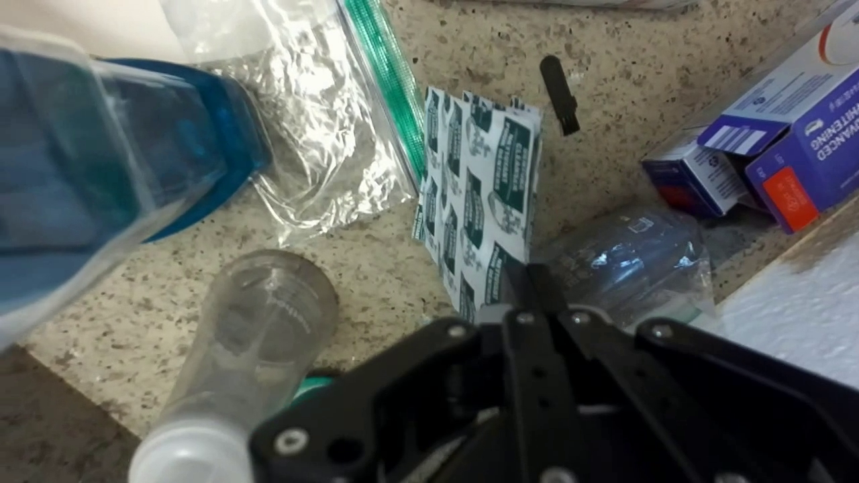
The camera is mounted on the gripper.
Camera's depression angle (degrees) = 73°
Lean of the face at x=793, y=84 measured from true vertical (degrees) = 9°
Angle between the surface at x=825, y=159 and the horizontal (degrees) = 2°
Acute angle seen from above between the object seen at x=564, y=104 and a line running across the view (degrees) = 65°
